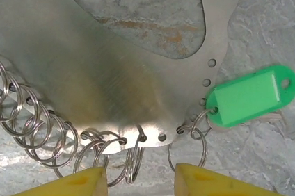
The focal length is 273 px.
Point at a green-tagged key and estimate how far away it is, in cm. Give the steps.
Position in the image: (253, 95)
Opposite edges: (244, 75), (259, 116)
Span in pixels = √((259 − 244)² + (116 − 75)²) = 44 px
Physical span ≈ 2.2 cm
Distance = focal length × physical span ÷ span in pixels = 273 × 2.2 ÷ 44 = 13.7 cm
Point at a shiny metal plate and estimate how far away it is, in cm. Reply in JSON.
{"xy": [89, 69], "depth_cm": 12.4}
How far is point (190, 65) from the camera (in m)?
0.128
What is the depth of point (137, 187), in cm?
14.0
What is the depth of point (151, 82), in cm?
12.8
